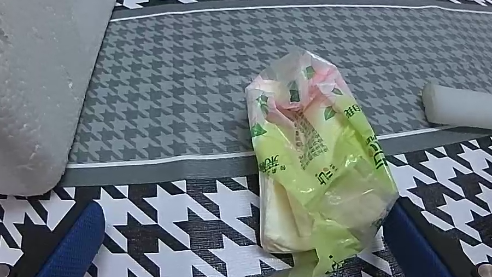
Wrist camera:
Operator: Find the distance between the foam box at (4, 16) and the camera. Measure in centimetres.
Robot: 8.4 cm
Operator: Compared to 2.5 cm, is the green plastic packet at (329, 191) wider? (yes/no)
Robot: yes
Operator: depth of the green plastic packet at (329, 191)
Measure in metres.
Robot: 0.100 m
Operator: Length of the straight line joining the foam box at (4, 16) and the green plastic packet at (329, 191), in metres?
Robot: 0.116 m
